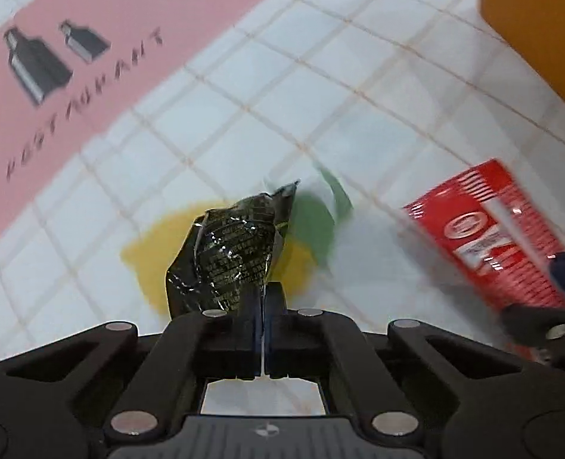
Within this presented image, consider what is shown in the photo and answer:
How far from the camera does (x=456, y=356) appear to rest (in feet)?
0.285

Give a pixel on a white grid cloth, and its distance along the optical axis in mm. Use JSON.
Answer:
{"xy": [263, 76], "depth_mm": 267}

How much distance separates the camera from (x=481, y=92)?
229 mm

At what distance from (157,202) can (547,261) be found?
201 mm

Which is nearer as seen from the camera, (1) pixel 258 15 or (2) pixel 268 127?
(2) pixel 268 127

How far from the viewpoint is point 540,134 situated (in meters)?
0.210

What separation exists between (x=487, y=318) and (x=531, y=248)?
37 mm

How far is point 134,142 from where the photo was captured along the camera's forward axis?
0.267 metres

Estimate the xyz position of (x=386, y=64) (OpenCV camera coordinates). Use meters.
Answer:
(0.064, -0.099, 0.251)

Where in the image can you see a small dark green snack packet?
(227, 255)

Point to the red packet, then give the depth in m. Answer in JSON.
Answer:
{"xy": [490, 237], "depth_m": 0.175}

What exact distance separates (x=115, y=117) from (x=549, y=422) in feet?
0.962

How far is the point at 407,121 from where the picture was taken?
0.232m

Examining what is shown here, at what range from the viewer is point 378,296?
7.76 inches

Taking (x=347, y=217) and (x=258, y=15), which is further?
(x=258, y=15)

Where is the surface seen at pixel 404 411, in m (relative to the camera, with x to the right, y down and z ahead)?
(0.019, 0.029, 0.065)

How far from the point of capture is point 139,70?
29.7cm

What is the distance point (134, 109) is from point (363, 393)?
0.857ft

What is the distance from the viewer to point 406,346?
0.090 m

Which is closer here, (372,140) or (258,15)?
(372,140)
